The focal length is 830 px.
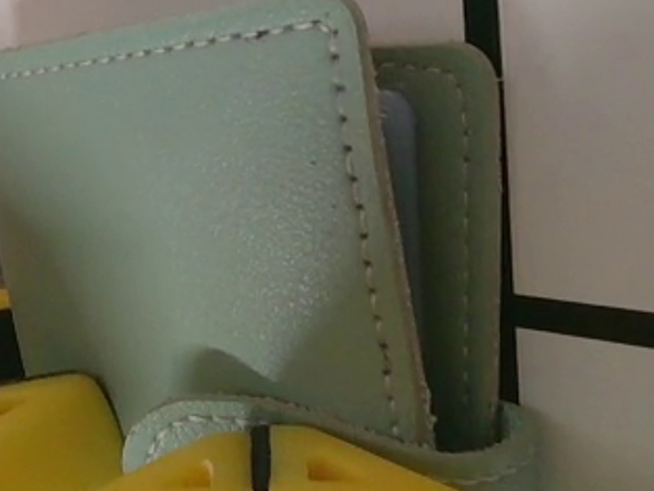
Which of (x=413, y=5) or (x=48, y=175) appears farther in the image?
(x=48, y=175)

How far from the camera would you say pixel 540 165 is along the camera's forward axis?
0.09 meters

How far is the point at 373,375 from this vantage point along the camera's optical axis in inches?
3.46

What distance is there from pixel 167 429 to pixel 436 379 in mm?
33

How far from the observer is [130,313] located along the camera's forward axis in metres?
0.11

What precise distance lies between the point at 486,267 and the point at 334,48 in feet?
0.10

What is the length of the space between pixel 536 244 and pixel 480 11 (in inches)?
1.01

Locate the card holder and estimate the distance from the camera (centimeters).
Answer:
(184, 227), 9.7 centimeters

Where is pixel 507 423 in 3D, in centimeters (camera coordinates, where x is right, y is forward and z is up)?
(2.0, 9.8, -2.0)

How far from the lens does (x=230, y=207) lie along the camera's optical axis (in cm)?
9.2

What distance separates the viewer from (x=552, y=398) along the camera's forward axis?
0.317ft

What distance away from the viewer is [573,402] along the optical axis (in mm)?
95

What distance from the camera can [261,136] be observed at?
0.283 feet

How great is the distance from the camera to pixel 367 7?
0.308ft

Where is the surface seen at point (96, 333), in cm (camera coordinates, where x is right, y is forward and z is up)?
(-3.2, 11.5, -1.2)

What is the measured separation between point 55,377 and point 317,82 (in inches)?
2.43

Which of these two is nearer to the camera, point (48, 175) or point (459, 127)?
point (459, 127)
